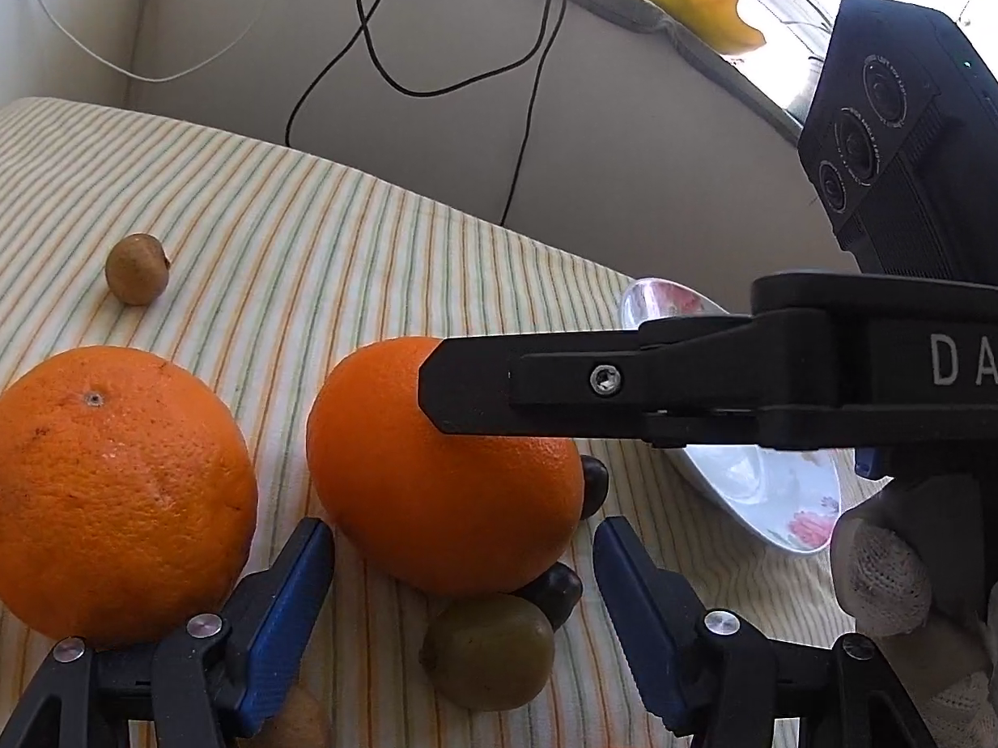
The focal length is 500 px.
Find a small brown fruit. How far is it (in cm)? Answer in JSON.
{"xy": [136, 269], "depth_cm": 14.3}
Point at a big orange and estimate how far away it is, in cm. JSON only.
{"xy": [451, 514], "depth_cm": 10.4}
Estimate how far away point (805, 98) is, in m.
0.441
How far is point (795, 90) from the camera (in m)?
0.470
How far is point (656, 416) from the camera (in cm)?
6.9
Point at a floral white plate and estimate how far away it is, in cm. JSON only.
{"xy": [783, 495], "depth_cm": 23.3}
